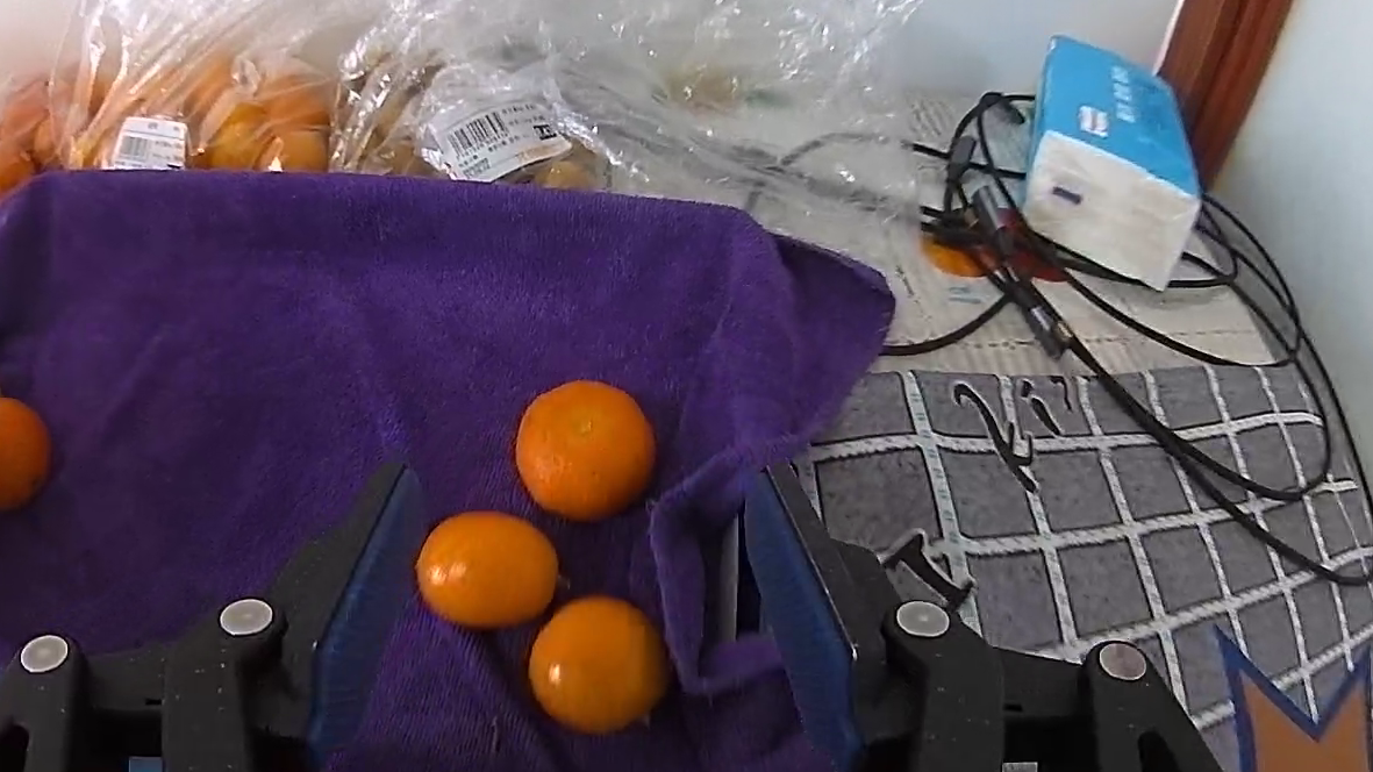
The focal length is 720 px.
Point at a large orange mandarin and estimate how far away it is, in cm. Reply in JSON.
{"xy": [585, 436], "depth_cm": 19.2}
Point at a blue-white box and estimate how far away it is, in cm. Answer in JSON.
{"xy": [1108, 190], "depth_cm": 25.9}
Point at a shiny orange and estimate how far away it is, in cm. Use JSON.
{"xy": [4, 447], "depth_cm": 18.2}
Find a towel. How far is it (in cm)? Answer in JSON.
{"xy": [223, 347], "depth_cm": 24.5}
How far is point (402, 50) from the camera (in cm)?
30.5
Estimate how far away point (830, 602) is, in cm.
7.6
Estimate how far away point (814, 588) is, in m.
0.080
